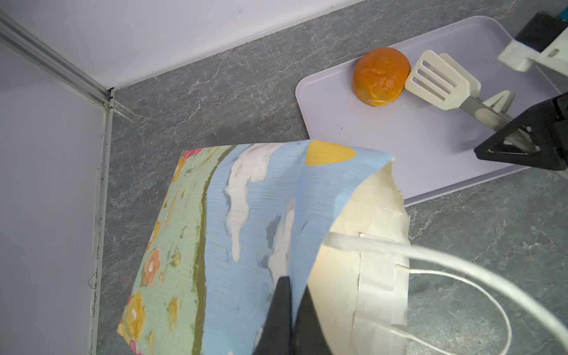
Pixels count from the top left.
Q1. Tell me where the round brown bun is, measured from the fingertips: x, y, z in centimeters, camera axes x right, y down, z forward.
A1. (15.3, -20.7, 23.0)

